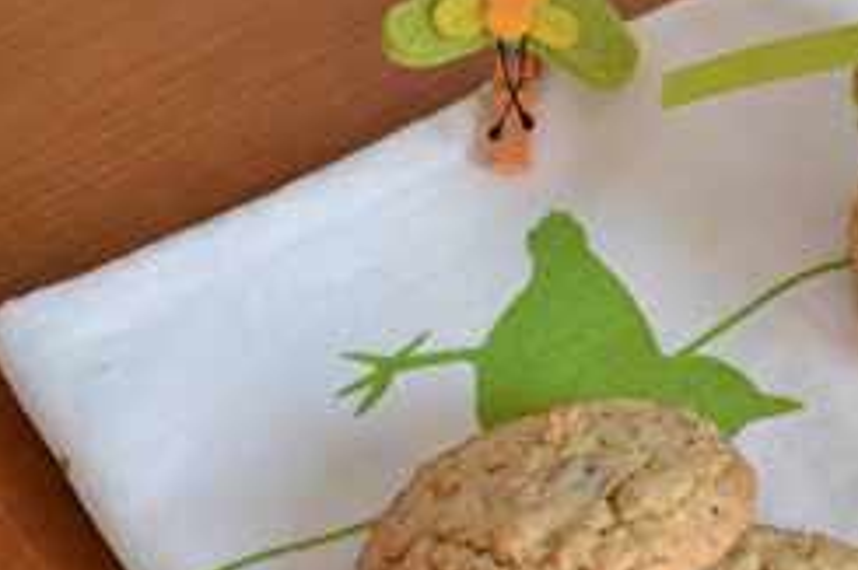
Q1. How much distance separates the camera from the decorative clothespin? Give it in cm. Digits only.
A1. 63.2

